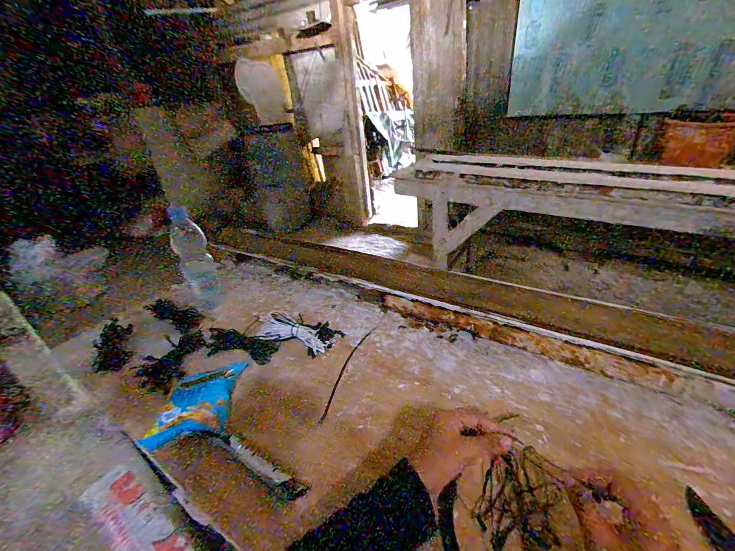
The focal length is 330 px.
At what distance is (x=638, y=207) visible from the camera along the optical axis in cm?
110.2

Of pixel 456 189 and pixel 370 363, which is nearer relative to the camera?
pixel 370 363

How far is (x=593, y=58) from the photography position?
5.598ft

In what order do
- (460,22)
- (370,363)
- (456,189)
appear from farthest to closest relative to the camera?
(460,22)
(456,189)
(370,363)

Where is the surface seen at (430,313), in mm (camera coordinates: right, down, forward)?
(125, 76, 658)

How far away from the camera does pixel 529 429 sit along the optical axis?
17.67 inches

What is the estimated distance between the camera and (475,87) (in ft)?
6.83

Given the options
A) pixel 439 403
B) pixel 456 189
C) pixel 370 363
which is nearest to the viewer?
pixel 439 403

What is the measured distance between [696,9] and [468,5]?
3.323 ft

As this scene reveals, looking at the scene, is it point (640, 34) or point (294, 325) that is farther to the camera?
point (640, 34)

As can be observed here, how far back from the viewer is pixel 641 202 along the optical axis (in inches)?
43.20

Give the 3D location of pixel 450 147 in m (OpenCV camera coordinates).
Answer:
(0.552, -0.849, 2.187)

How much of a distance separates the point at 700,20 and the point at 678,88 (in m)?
0.25

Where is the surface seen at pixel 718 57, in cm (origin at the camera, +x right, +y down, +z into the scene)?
(144.1, -89.5, 135.4)

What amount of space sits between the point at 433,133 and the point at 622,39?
1.00 m

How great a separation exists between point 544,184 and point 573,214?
0.550 feet

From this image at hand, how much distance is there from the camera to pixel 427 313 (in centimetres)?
66.0

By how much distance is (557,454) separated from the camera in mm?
418

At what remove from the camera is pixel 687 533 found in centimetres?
33.6

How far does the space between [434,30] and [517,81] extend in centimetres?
57.7

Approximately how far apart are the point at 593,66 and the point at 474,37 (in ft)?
2.21

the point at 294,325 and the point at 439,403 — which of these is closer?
the point at 439,403

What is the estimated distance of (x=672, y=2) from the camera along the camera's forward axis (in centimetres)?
142.5
